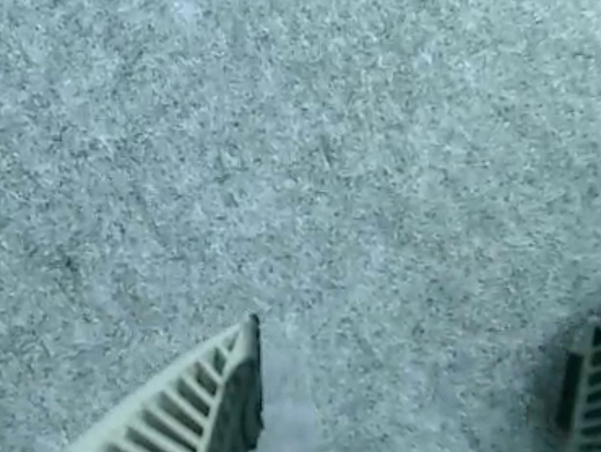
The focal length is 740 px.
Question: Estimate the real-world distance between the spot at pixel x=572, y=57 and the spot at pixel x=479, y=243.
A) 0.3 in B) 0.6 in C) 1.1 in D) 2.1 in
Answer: D

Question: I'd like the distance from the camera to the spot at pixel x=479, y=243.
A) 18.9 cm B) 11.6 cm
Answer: A

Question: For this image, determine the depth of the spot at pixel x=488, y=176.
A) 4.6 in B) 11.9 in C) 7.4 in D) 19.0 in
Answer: C

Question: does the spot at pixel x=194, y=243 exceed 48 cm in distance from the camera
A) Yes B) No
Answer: B

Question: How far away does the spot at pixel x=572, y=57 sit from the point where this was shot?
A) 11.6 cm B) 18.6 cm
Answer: B

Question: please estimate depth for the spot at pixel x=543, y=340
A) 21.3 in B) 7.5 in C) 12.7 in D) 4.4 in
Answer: B

